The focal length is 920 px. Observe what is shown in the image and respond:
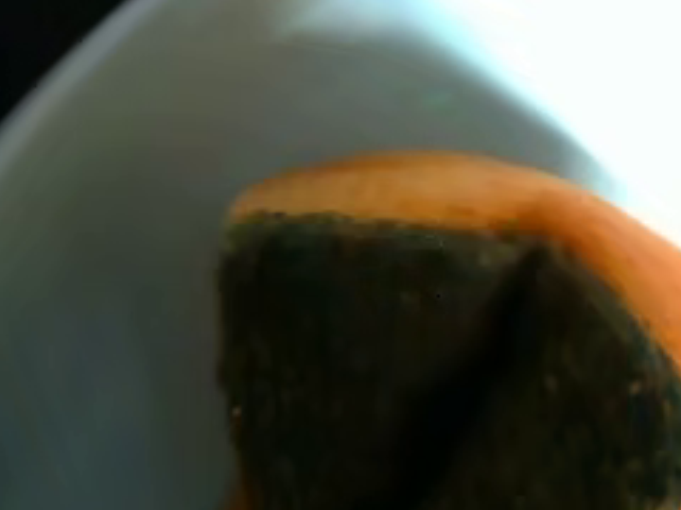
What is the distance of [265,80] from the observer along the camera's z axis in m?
0.097

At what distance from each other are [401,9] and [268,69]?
17 millimetres

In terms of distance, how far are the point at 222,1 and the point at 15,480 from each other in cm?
5.1

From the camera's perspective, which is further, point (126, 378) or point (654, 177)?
point (654, 177)

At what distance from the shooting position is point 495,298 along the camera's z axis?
8.8 cm

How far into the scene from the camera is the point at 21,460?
8.8 centimetres

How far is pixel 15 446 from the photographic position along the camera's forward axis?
0.087 m

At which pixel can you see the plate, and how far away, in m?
(15, 480), 0.087 m

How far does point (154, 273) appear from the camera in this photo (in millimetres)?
93

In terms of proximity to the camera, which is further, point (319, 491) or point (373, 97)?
point (373, 97)

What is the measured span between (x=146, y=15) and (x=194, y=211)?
0.77 inches

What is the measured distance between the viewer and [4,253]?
8.7cm

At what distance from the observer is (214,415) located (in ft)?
0.315

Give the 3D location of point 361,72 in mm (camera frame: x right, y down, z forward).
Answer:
(2, -20, 101)

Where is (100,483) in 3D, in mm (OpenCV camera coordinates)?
(-24, 23, 91)

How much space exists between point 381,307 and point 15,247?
35mm

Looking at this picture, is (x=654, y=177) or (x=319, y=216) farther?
(x=654, y=177)

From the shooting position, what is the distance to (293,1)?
9.7 cm
